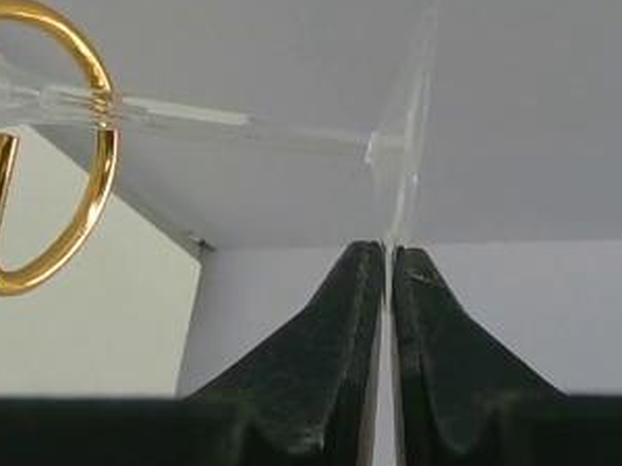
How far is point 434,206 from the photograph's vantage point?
645 millimetres

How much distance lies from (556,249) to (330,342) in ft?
2.036

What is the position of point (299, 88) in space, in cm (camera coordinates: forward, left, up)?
(50.4, 0.6, 9.0)

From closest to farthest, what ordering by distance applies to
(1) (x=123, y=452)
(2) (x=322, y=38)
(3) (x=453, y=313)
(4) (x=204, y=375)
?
(1) (x=123, y=452), (3) (x=453, y=313), (2) (x=322, y=38), (4) (x=204, y=375)

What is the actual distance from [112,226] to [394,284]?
545 mm

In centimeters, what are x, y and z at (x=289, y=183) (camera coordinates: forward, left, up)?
(63.7, 1.6, 3.9)

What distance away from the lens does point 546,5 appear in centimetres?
39.5

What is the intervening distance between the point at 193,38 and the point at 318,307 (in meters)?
0.388

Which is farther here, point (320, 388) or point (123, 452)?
point (320, 388)

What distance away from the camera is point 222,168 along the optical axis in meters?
0.628

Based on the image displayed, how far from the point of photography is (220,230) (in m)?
0.749

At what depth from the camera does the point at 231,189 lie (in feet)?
2.176

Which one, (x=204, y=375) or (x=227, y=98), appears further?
(x=204, y=375)

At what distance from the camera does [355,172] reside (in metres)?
0.610

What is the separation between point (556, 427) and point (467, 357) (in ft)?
0.188

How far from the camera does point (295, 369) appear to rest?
8.6cm

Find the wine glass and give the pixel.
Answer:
(208, 117)

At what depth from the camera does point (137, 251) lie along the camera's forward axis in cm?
66.8
